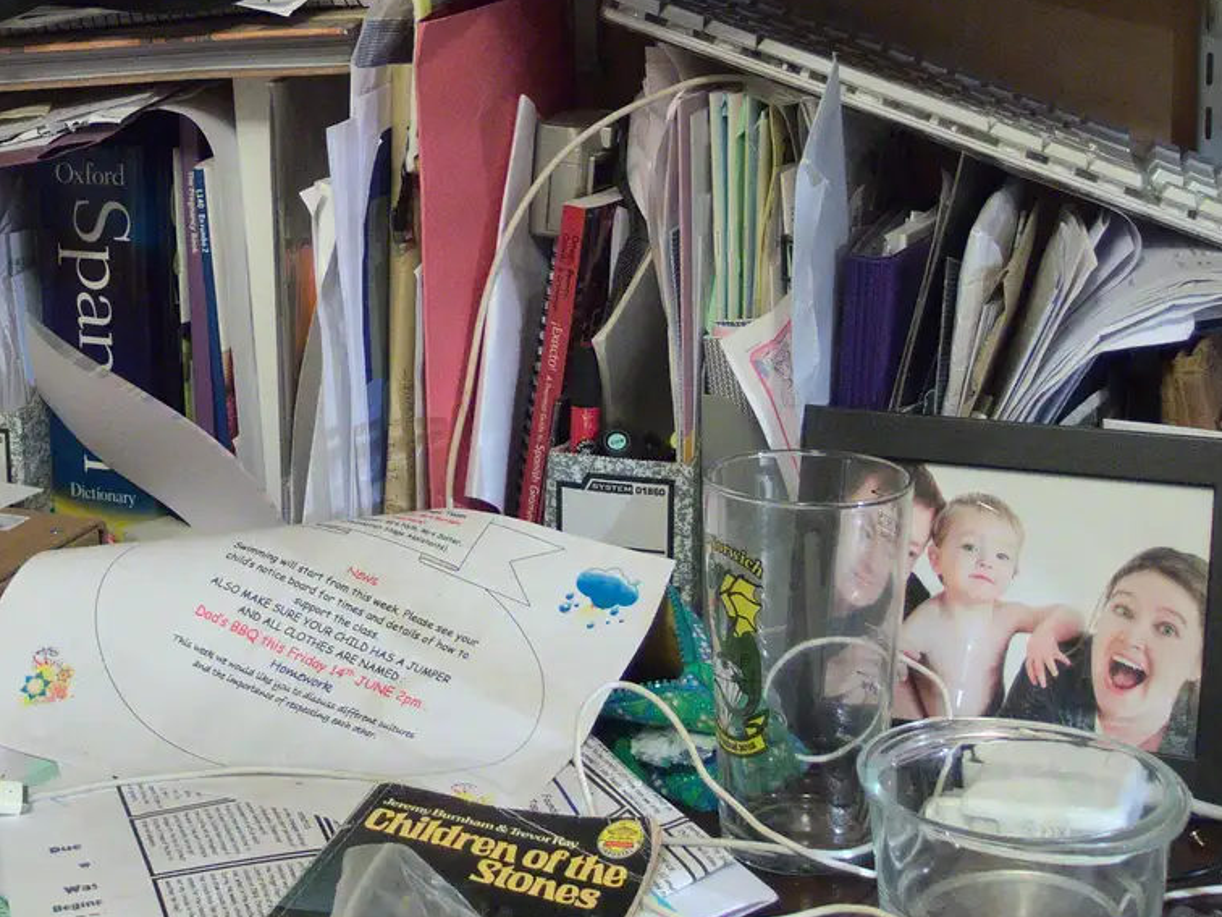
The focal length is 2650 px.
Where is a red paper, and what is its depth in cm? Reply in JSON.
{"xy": [476, 167], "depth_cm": 132.7}
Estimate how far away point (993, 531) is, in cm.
116.5
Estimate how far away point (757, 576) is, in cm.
113.0
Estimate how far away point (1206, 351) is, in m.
1.207
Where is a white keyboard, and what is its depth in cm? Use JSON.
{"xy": [1023, 133], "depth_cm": 124.6}
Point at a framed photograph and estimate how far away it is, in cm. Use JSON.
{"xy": [1078, 579], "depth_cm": 114.9}
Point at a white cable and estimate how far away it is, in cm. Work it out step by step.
Position in the image: (501, 262)
Opposite edges: (438, 505), (718, 71)
Size in pixels = √((718 − 438)² + (505 − 71)²) = 516 px
Actual size ≈ 25.4 cm
Depth = focal length × actual size / size in pixels = 2650 × 25.4 / 516 = 130.4 cm
